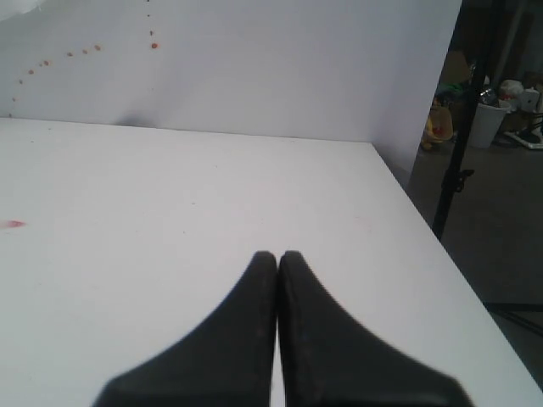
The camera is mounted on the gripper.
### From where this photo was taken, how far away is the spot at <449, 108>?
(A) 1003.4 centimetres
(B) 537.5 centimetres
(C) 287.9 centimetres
(C) 287.9 centimetres

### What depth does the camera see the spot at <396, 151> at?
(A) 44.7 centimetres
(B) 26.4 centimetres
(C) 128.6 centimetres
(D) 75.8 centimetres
(D) 75.8 centimetres

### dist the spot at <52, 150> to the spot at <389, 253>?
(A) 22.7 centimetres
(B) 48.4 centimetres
(B) 48.4 centimetres

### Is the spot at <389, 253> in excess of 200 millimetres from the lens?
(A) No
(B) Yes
(B) Yes

